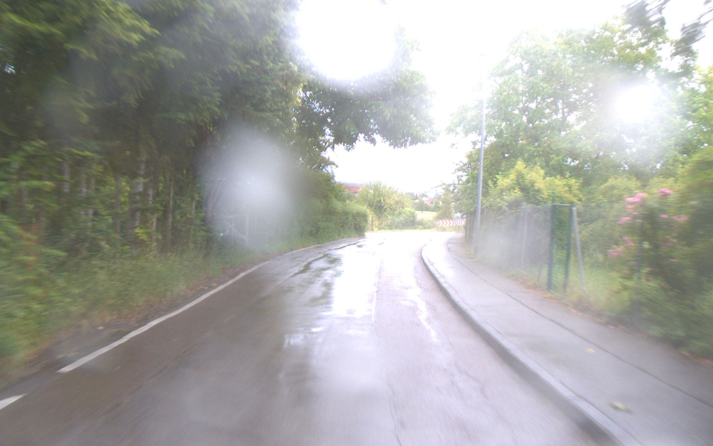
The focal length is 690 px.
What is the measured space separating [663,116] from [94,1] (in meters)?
21.1

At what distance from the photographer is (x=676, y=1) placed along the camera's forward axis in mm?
4490

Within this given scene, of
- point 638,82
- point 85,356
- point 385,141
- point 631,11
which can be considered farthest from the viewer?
point 638,82

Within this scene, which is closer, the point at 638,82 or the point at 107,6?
the point at 107,6

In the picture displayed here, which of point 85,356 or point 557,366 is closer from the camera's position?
point 557,366

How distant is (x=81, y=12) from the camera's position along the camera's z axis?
6544 mm

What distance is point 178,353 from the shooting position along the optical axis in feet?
24.0

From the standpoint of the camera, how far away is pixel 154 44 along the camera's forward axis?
8132 mm

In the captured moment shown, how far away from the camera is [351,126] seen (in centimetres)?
2107

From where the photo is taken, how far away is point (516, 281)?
14.2 m

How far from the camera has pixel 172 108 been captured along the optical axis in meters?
11.1

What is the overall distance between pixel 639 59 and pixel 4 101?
24181 millimetres

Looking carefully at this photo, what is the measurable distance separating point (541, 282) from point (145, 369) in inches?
326

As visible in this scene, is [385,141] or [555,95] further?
[555,95]

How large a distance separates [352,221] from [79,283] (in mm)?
33215

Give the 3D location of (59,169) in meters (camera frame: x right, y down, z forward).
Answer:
(-3.34, -0.58, 7.79)

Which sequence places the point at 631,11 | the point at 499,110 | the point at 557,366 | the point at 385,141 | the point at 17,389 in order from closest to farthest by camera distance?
the point at 631,11 < the point at 17,389 < the point at 557,366 < the point at 385,141 < the point at 499,110

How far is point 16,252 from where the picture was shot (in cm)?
712

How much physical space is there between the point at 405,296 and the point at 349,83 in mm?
6814

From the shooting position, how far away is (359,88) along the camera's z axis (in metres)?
17.8

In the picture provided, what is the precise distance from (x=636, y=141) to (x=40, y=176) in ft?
65.5

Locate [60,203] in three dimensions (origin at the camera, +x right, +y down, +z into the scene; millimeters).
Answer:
(-3858, -237, 9027)

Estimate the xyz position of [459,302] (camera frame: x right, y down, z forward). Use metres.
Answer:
(1.65, 1.21, 11.01)
